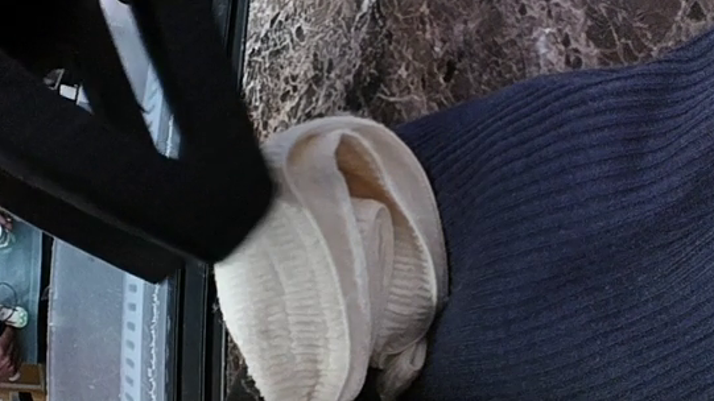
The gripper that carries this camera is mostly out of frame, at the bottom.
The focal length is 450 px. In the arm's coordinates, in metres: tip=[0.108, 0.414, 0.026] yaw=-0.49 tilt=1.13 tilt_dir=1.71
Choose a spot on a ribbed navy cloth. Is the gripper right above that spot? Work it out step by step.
Ribbed navy cloth: at (582, 347)
Where the gripper would land: (352, 386)
Error right in the image ≈ 0.060 m
Error up in the image ≈ 0.008 m
Image right, in the arm's axes = (cos(yaw), sin(yaw)) = (cos(-0.49), sin(-0.49)) = (0.882, -0.471)
Image up, in the arm's axes = (-sin(yaw), cos(yaw)) = (0.471, 0.882)
Move = error right × image right + error up × image up = 0.060 × (0.882, -0.471) + 0.008 × (0.471, 0.882) = (0.057, -0.021) m
Target = tip + move = (0.108, 0.414) + (0.057, -0.021) = (0.165, 0.393) m
Distance to move = √(0.057² + (-0.021)²) = 0.061 m
Lined up (within 0.02 m)? 0.061 ≥ 0.02, so no
